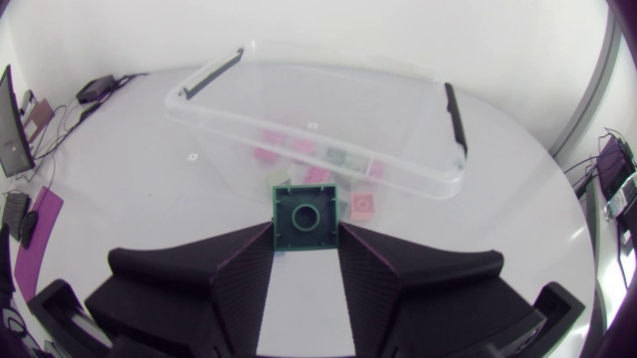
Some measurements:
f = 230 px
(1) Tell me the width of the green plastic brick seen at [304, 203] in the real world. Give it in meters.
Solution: 0.029 m wide.
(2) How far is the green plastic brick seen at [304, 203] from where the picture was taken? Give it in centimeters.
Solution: Roughly 10.3 cm from the viewpoint.
